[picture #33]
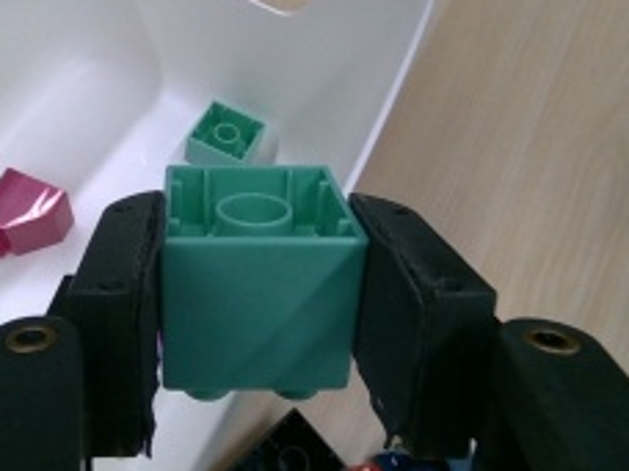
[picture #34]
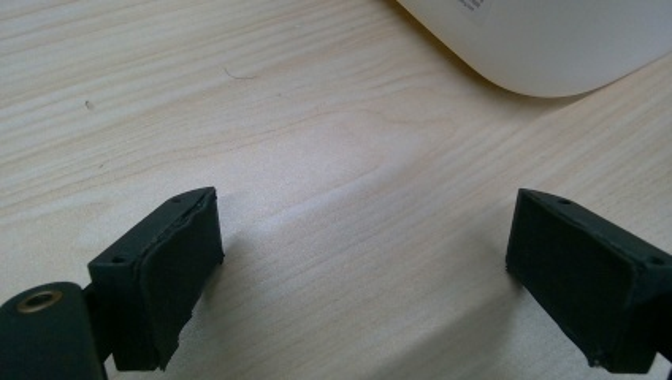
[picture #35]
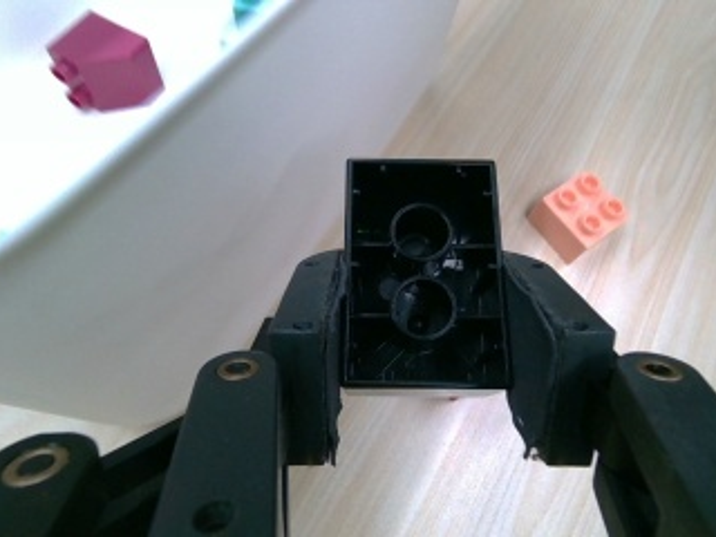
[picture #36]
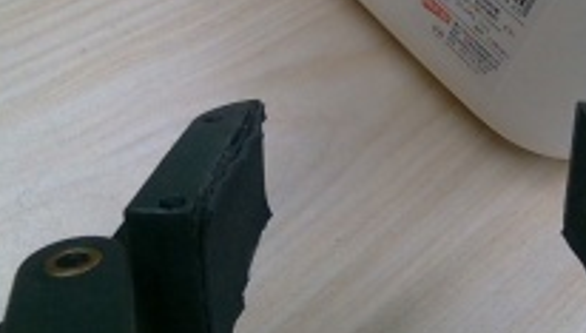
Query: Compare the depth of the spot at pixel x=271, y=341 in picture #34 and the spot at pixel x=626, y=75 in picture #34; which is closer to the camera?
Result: That's the spot at pixel x=271, y=341 in picture #34.
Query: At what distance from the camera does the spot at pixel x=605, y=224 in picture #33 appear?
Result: Around 36.9 cm.
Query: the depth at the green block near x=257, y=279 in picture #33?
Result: It's 8.6 cm away.
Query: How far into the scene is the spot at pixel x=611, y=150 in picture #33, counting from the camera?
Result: 39.4 cm from the camera.
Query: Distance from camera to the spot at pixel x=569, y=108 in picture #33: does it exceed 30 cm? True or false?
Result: True
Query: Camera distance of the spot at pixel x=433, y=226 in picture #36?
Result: It's about 16.1 cm away.
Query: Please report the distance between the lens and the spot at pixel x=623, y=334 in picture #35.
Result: 22.2 cm from the camera.
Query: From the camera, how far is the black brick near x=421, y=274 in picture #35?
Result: The black brick near x=421, y=274 in picture #35 sits about 9.5 cm away.
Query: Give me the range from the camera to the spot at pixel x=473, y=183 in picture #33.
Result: 36.1 cm or so.
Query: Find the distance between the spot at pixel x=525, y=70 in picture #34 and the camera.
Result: I'd say 11.8 cm.
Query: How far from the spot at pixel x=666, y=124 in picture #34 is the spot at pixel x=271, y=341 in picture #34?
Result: Estimated: 15.6 cm.
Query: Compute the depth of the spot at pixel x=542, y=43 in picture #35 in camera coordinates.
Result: Close to 29.8 cm.
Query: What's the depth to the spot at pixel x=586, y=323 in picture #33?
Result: Looks like 33.9 cm.
